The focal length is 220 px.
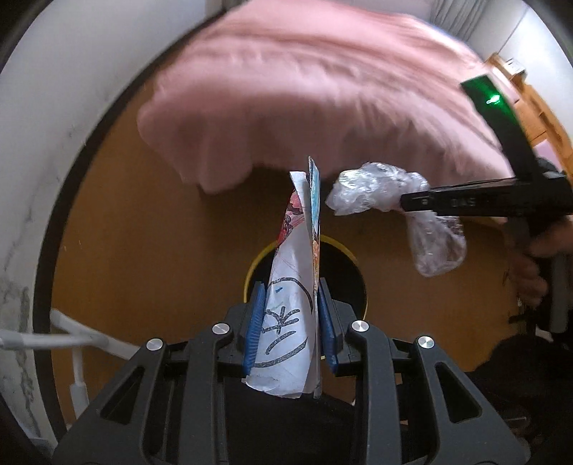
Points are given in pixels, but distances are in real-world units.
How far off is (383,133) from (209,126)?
332 millimetres

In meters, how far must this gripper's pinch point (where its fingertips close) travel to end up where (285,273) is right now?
0.022

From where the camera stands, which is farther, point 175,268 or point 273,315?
point 175,268

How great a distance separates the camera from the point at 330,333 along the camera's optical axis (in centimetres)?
8.0

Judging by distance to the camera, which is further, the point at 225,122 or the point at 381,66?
the point at 381,66

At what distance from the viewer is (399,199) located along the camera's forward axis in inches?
8.14

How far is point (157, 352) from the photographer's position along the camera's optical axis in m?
0.060

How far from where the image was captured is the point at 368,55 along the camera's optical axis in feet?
1.794

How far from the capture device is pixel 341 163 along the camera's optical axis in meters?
0.480

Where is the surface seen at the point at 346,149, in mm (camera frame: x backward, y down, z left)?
(-435, -177, -126)

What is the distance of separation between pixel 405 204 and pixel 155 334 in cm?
67.1

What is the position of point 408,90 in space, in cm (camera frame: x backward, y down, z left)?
(-48.5, -42.7, -36.3)

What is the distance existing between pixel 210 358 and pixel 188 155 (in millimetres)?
418

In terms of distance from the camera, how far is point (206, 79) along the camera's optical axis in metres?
0.282

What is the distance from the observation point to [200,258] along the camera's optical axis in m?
0.617

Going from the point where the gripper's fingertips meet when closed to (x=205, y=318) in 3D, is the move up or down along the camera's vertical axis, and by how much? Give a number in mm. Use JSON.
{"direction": "down", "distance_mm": 209}

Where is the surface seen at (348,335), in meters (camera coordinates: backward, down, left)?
(-0.077, 0.040, -0.024)

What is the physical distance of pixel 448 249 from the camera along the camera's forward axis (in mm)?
195

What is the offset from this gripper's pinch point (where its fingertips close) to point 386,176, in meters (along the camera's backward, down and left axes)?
(-0.072, -0.092, -0.101)

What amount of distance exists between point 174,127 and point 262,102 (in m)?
0.159

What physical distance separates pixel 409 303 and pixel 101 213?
118.6 centimetres

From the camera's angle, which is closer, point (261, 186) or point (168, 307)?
point (168, 307)

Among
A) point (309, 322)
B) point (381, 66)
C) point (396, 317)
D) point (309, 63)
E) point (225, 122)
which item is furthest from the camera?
point (396, 317)

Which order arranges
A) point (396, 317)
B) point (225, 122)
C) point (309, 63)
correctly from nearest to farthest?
point (225, 122) → point (309, 63) → point (396, 317)

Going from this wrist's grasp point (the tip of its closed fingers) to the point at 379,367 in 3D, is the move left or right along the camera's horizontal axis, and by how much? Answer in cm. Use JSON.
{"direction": "right", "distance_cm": 3.0}

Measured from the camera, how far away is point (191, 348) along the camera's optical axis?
0.214 feet

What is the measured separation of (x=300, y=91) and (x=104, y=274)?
75.2 centimetres
